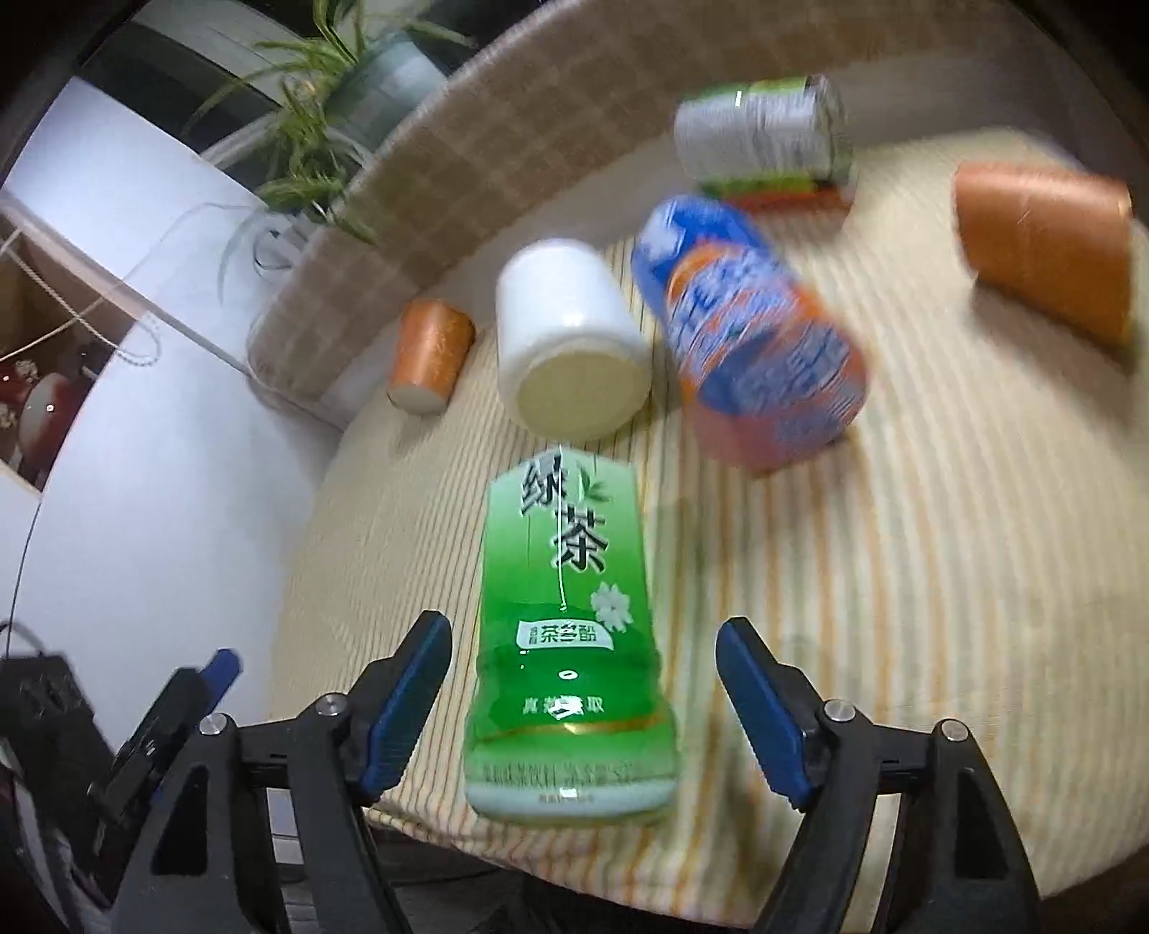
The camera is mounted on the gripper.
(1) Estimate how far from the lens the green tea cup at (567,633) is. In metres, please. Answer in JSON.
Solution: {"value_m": 0.111}
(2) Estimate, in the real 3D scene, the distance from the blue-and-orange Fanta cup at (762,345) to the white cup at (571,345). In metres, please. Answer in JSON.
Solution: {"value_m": 0.082}
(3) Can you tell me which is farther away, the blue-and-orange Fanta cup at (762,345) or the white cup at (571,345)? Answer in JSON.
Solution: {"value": "white cup"}
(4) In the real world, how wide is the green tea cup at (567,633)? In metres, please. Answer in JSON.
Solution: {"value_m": 0.049}
